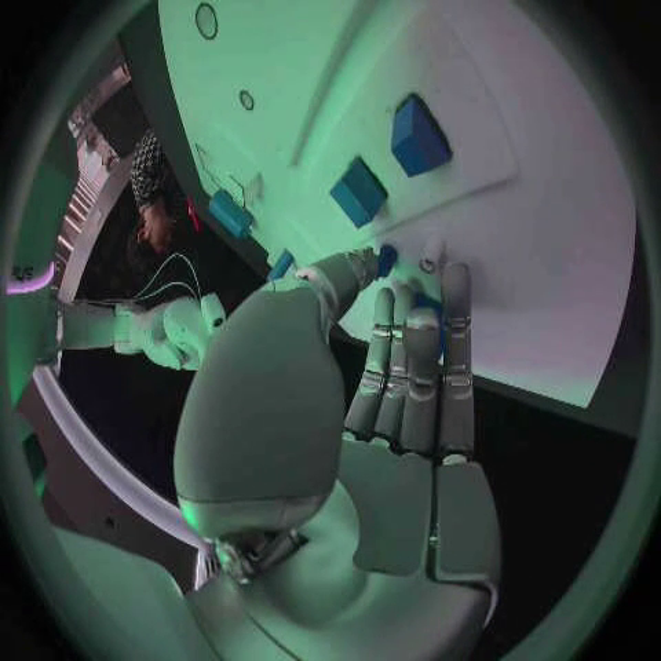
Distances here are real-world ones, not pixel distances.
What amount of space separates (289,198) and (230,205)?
0.12 m

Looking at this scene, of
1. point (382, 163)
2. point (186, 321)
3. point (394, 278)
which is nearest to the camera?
point (382, 163)

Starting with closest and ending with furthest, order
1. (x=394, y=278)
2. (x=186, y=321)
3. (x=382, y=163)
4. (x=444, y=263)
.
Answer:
(x=382, y=163) < (x=444, y=263) < (x=394, y=278) < (x=186, y=321)

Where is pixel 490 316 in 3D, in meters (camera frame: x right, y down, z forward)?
(0.103, -0.007, 0.094)

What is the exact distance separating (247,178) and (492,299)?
19.9 centimetres

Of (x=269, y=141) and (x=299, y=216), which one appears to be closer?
(x=269, y=141)

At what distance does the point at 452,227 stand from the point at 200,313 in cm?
36.1

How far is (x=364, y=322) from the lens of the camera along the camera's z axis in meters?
0.26

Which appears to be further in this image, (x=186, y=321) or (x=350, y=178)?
(x=186, y=321)

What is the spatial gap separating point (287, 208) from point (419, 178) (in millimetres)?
128

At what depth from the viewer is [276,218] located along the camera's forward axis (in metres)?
0.18

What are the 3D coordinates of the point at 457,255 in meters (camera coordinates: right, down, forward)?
(0.068, -0.032, 0.084)

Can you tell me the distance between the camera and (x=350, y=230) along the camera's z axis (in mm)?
125

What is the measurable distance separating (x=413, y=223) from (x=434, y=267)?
0.074ft

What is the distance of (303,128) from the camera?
0.245 feet

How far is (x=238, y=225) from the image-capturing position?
0.21 m

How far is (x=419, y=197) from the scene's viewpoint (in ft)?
0.23

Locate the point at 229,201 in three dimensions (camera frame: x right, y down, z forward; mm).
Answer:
(-135, -134, 200)

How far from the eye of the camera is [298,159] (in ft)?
0.33

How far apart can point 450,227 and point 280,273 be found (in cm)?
17.7

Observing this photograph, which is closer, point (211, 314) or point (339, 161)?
point (339, 161)

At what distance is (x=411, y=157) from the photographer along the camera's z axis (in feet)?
0.15

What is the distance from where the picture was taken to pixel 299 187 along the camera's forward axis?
0.12 metres
